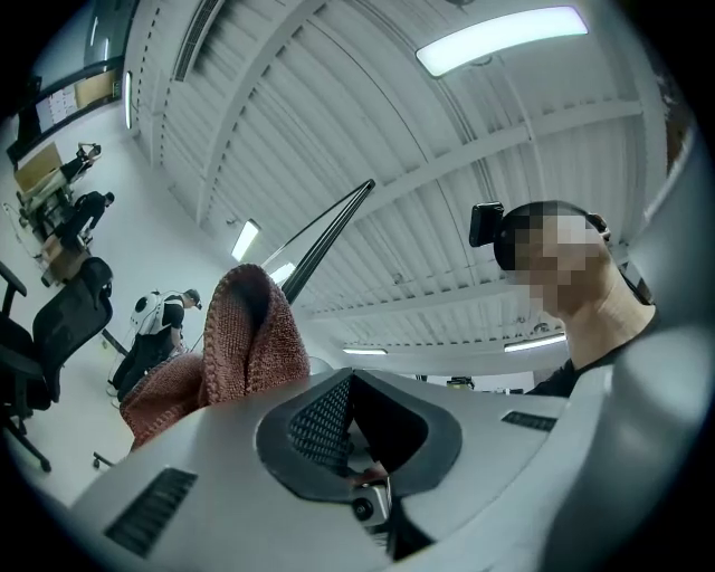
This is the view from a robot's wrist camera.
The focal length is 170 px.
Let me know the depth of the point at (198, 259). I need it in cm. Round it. 256
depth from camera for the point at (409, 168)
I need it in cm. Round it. 121
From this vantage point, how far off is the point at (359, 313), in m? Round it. 2.93
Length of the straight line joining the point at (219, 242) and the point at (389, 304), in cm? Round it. 354
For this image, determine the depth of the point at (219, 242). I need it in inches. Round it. 116
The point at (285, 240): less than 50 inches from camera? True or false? false
